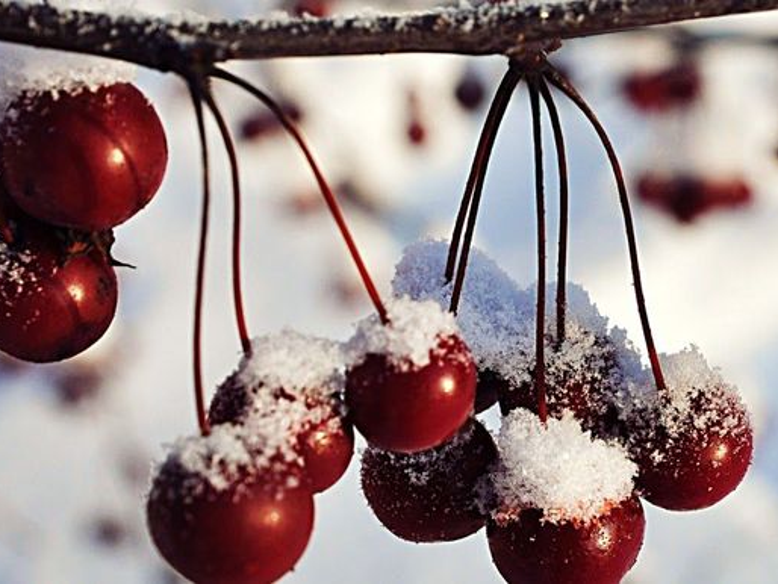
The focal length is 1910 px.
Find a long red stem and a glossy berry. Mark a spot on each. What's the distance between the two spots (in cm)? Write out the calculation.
Long red stem: pixel (199, 265), depth ≈ 14.5 cm
Glossy berry: pixel (84, 156), depth ≈ 14.8 cm
Offset across the image ≈ 1.2 cm
Depth offset = 14.8 - 14.5 = 0.3 cm
Straight-line distance = sqrt(offset across the image^2 + depth offset^2) = sqrt(1.2^2 + 0.3^2) = 1.2 cm
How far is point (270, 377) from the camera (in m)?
0.147
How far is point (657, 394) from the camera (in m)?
0.164
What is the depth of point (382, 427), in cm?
14.7
